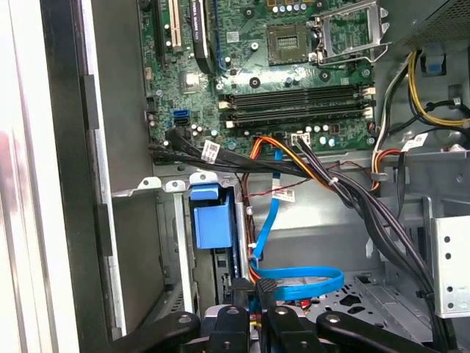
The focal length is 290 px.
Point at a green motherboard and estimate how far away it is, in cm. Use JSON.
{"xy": [255, 84], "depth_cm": 31.5}
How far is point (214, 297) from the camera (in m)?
0.189
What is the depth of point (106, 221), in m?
0.174
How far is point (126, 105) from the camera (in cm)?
25.9
